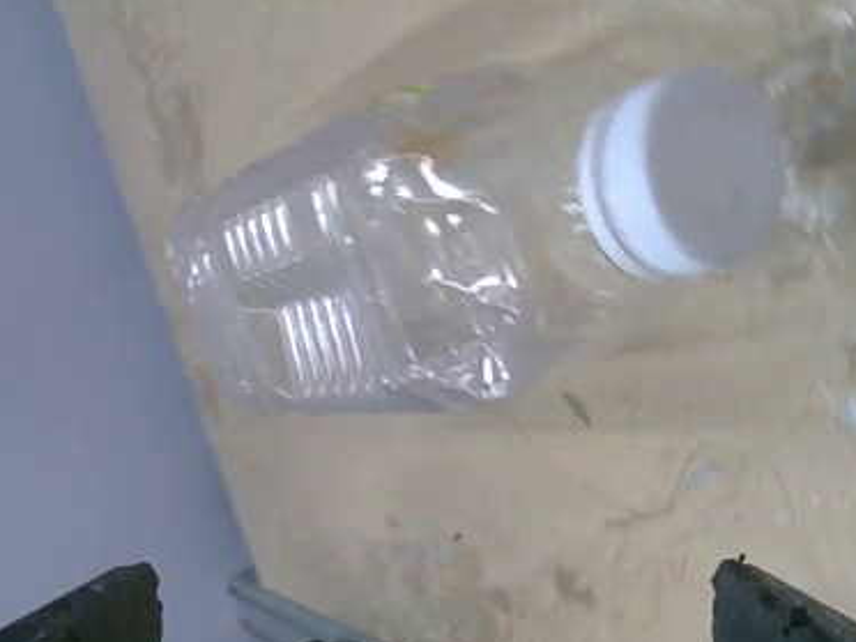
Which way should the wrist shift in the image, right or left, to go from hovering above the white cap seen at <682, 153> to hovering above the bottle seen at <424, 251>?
left

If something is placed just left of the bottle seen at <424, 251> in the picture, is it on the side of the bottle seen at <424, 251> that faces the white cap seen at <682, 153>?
no

